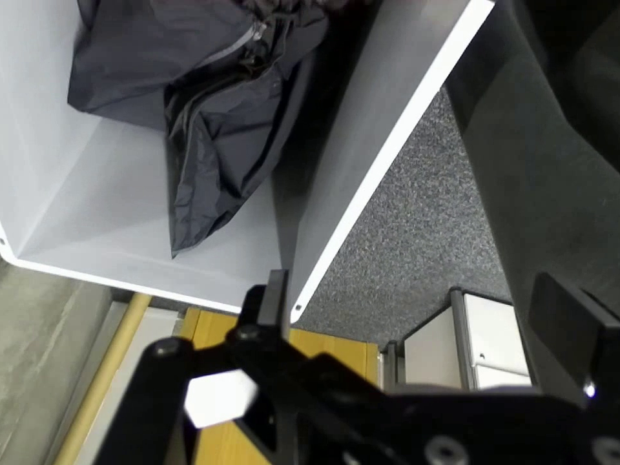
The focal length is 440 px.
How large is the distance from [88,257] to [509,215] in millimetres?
546

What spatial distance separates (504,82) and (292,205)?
47.1 cm

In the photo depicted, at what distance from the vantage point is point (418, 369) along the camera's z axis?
6.818 feet

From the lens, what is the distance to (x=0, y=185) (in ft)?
1.668

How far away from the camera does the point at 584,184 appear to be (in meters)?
0.268

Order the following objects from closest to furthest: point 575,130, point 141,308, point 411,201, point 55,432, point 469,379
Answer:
point 575,130
point 411,201
point 469,379
point 55,432
point 141,308

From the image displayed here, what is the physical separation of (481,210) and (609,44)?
4.055 ft

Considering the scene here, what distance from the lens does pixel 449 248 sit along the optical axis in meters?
1.693

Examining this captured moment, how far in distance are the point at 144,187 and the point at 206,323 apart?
1.675m

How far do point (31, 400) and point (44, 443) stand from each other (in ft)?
0.951

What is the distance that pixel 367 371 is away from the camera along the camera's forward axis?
2.370m

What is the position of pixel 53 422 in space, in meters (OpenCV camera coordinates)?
(-1.020, 0.755, 1.791)

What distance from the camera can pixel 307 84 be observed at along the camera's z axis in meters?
0.596

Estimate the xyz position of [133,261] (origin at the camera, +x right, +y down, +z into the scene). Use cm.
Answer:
(-25.0, 4.2, 63.4)

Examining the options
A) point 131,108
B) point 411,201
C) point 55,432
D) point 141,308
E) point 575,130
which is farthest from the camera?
point 141,308

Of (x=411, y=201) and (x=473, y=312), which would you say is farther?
(x=473, y=312)

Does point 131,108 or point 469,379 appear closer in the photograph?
point 131,108

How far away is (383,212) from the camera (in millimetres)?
1575

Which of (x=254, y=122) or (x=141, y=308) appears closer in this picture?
(x=254, y=122)

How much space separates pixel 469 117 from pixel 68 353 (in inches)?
75.30

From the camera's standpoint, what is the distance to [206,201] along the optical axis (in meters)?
0.590

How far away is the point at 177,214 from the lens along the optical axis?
576mm

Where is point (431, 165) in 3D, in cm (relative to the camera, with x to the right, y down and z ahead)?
(38.2, -21.2, 137.5)
